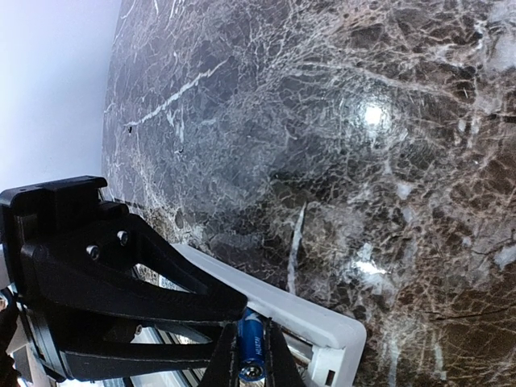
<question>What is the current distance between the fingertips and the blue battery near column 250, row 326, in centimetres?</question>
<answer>0.3 cm</answer>
